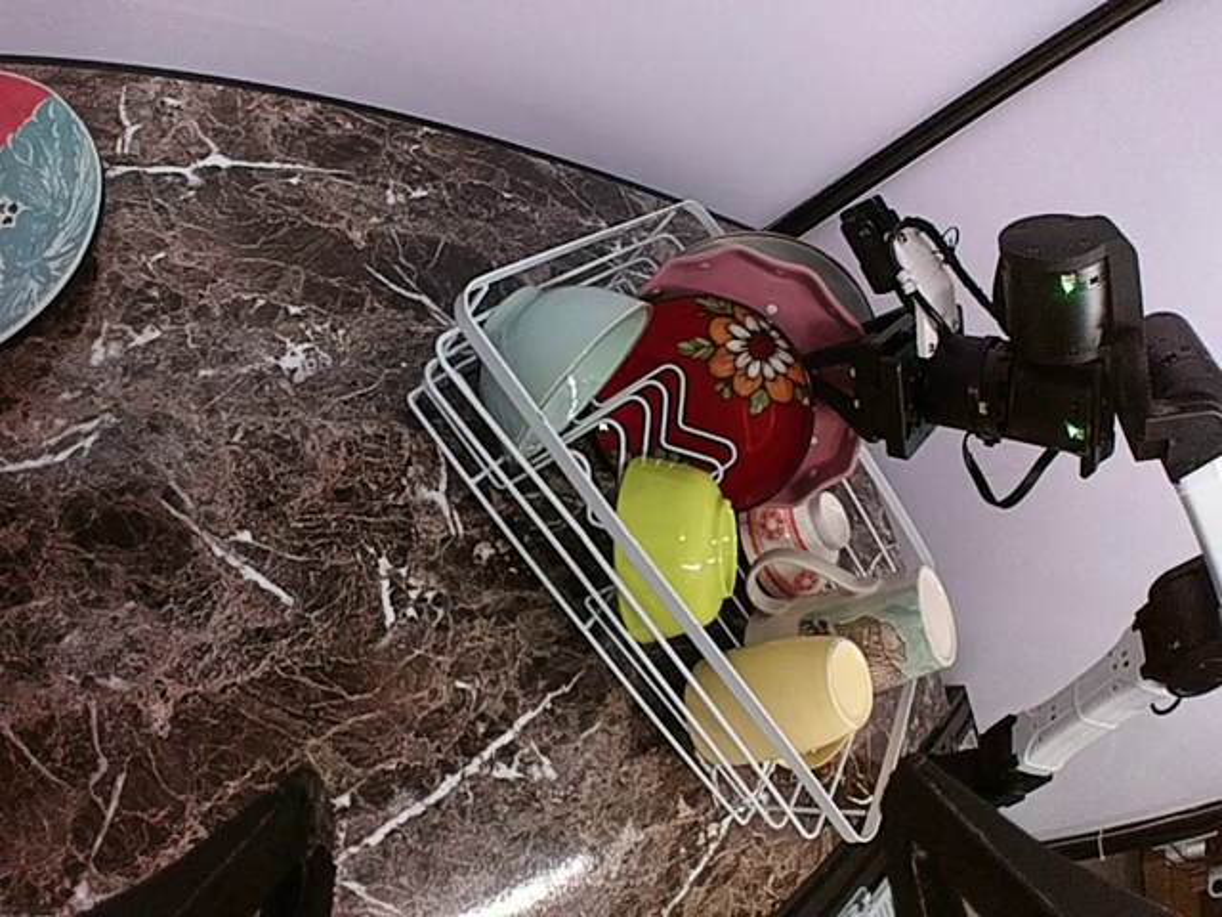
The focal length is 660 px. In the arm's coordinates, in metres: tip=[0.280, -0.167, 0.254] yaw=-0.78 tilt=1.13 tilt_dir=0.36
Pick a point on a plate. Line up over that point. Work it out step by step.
Plate: pixel (58, 224)
Spot straight below the gripper: (265, 788)
Offset right in the image ≈ -0.190 m
Offset up in the image ≈ 0.234 m
Image right, in the arm's axes = (cos(yaw), sin(yaw)) = (cos(-0.78), sin(-0.78)) = (0.711, -0.703)
Image up, in the arm's axes = (-sin(yaw), cos(yaw)) = (0.703, 0.711)
Move = offset right × image right + offset up × image up = -0.190 × (0.711, -0.703) + 0.234 × (0.703, 0.711) = (0.029, 0.300) m
Target = tip + move = (0.280, -0.167) + (0.029, 0.300) = (0.309, 0.133) m
Length of the move = √(0.029² + 0.300²) = 0.301 m
Lined up to begin with (within 0.02 m)? 0.301 ≥ 0.02, so no
